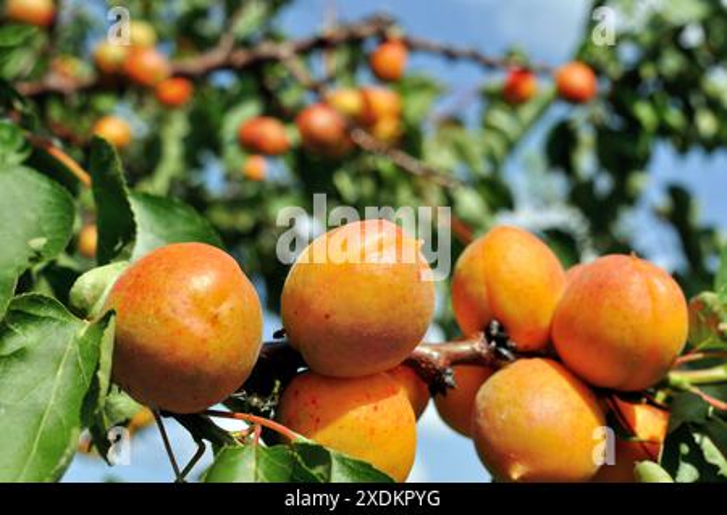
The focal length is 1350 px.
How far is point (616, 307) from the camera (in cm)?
44.5
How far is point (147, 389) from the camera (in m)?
0.378
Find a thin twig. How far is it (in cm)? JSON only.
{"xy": [168, 446], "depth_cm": 39.2}
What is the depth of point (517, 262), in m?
0.467
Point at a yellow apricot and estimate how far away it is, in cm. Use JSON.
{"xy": [184, 328], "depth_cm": 37.5}
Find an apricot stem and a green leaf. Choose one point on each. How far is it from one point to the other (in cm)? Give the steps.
Apricot stem: at (256, 422), depth ≈ 39.2 cm
Green leaf: at (110, 202), depth ≈ 47.5 cm
Gap in the image plane ≈ 8.9 cm
Depth gap = 47.5 − 39.2 = 8.3 cm
Distance = √(gap in the image plane² + depth gap²) = √(8.9² + 8.3²) = 12.2 cm
